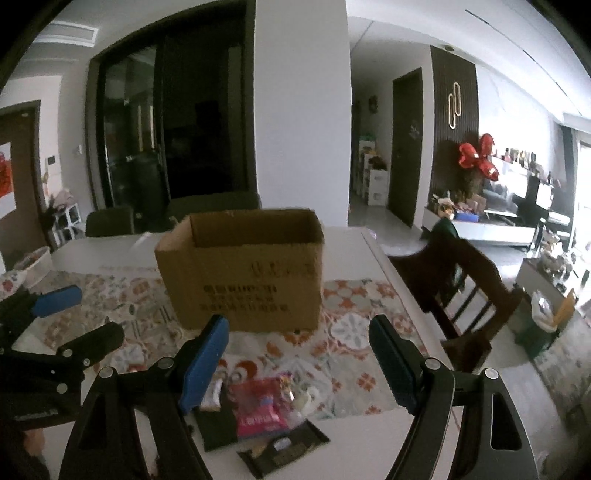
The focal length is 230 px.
Q1. Which has the larger depth value, pixel [358, 120] or the pink snack packet located at [258, 408]?
A1. pixel [358, 120]

Q2. Can you tell how far the cardboard box located at [243, 280] is from the camera?
A2. approx. 11.4 inches

Q3. Between the cardboard box located at [243, 280] and the pink snack packet located at [258, 408], what's the distance?
A3. approx. 6.3 inches

